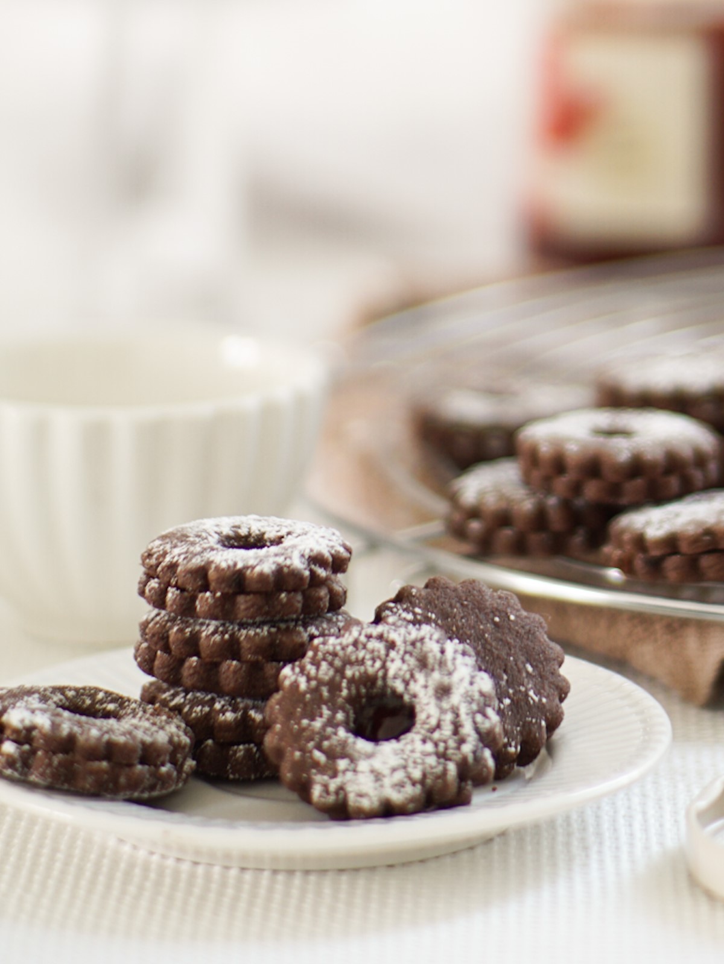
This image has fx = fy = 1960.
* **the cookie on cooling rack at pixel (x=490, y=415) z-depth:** 22.6in
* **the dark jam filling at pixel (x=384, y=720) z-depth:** 14.8in
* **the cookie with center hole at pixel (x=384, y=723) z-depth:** 14.8in
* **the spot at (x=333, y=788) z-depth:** 13.9in
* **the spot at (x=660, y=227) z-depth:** 32.2in
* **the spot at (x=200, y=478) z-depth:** 19.1in
